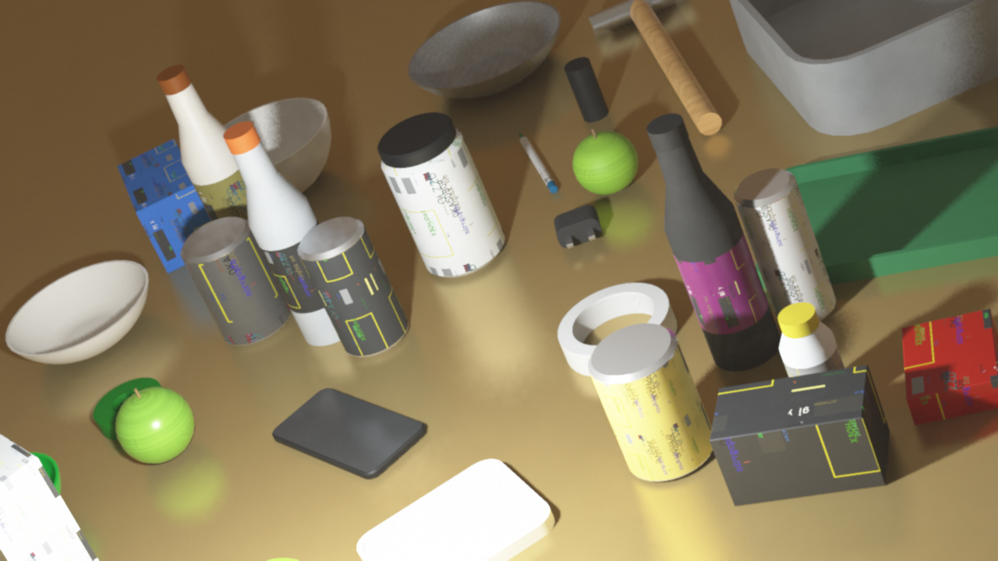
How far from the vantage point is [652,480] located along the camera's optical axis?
1762mm

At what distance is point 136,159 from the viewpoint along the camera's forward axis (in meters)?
2.422

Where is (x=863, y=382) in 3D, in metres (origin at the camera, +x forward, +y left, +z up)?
(1.664, -0.275, -0.077)

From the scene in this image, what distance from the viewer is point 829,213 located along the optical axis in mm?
1992

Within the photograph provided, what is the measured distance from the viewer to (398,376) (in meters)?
2.029

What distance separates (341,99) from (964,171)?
846 millimetres

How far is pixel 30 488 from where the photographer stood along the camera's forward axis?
70.36 inches

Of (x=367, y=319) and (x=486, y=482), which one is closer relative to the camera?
(x=486, y=482)

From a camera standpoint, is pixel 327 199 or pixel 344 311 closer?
pixel 344 311

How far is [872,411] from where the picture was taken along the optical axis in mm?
1669

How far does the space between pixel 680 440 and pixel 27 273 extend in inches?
39.60

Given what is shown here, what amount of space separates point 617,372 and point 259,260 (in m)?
0.545

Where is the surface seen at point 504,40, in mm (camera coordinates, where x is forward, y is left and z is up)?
(2507, -7, 273)

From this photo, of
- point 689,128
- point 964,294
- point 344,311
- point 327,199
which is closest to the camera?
point 964,294

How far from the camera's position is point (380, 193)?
233.4 centimetres

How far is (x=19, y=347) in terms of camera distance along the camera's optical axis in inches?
89.54

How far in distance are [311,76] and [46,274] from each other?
410mm
